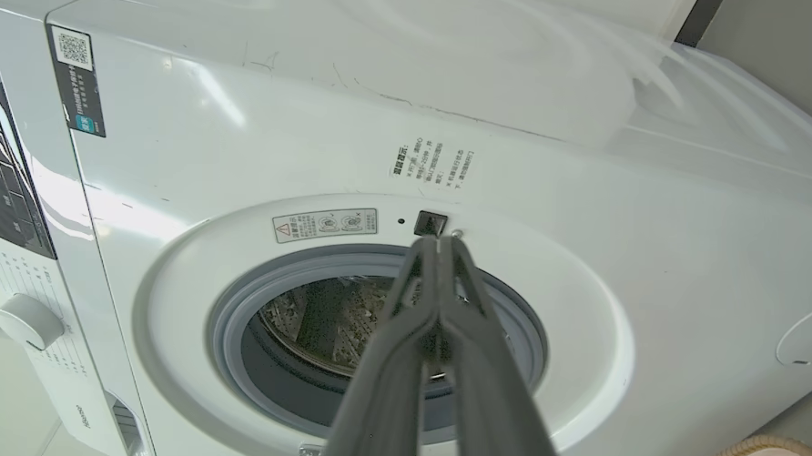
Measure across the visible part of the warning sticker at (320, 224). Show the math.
Actual span ≈ 8.1 cm
Endpoints: (273, 229), (376, 219)
Span in the image = √((376 − 273)² + (229 − 219)²) = 103 px
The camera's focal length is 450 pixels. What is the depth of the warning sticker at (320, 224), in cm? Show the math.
Depth = focal length × actual span ÷ span in the image = 450 × 8.1 ÷ 103 = 35.4 cm
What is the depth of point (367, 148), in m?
0.282
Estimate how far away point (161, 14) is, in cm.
26.8
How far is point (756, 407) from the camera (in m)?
0.488
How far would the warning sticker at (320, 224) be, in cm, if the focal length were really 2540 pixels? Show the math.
Depth = focal length × actual span ÷ span in the image = 2540 × 8.1 ÷ 103 = 199.7 cm
